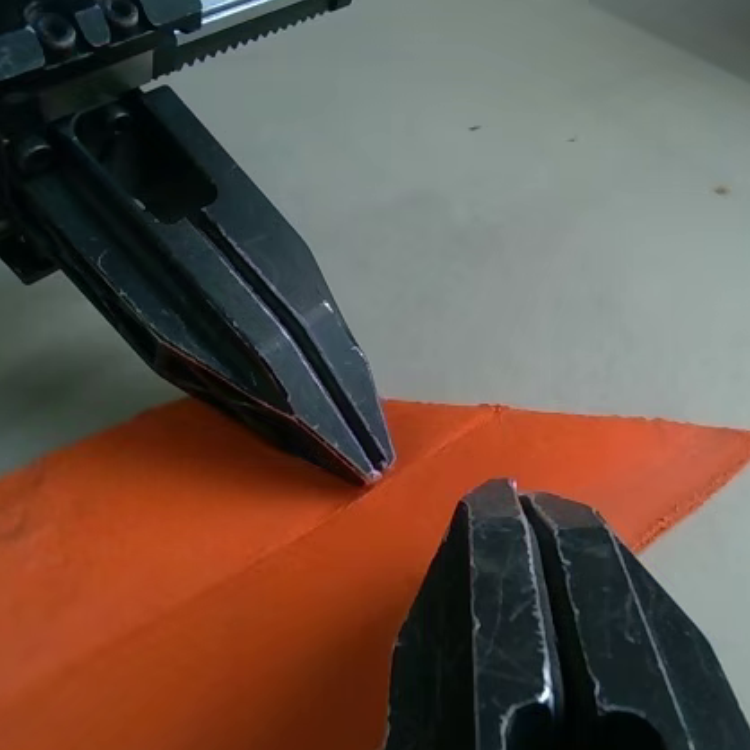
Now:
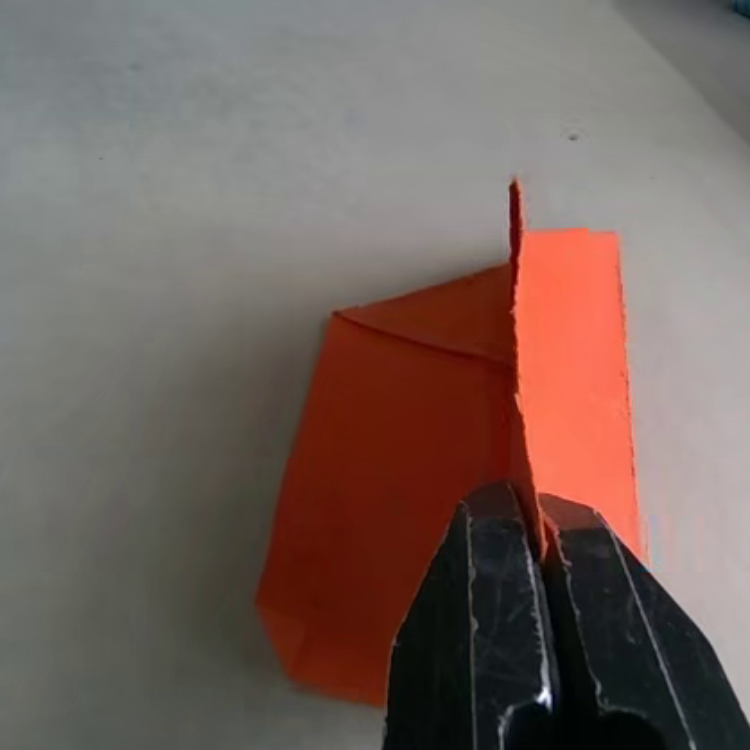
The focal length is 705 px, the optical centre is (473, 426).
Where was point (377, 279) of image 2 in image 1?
hidden
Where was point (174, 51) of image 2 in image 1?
hidden
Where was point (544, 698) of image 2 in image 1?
on the gripper
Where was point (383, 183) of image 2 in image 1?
hidden
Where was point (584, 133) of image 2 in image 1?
[487, 117]
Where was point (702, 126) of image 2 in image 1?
[632, 54]
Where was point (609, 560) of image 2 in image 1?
on the gripper
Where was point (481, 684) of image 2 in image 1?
on the gripper
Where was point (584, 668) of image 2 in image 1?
on the gripper
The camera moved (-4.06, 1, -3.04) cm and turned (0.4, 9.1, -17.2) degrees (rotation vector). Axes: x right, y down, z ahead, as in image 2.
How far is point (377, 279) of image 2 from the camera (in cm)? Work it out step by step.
Same point in image 1: hidden, so can't triangulate
Depth ≈ 16.4 cm
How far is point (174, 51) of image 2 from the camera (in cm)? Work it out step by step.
Same point in image 1: hidden, so can't triangulate
Depth ≈ 18.9 cm
